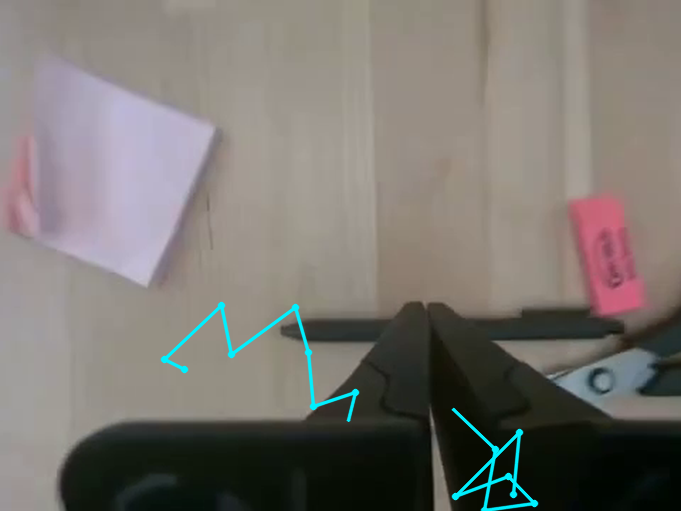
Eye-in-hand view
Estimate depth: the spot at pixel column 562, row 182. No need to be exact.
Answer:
Maybe 19 centimetres.
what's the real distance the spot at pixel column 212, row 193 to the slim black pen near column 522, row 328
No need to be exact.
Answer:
Around 15 centimetres.
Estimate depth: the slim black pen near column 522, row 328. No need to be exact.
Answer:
Maybe 19 centimetres.
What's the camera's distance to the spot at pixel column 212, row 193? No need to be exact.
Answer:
That's 21 centimetres.
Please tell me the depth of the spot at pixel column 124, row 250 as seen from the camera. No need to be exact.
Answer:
Depth: 21 centimetres.
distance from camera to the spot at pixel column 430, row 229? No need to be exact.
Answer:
20 centimetres from the camera.
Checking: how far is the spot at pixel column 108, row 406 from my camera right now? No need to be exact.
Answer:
21 centimetres.
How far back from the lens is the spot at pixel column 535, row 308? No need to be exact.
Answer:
The depth is 19 centimetres.
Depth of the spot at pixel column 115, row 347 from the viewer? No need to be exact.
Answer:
Close to 21 centimetres.
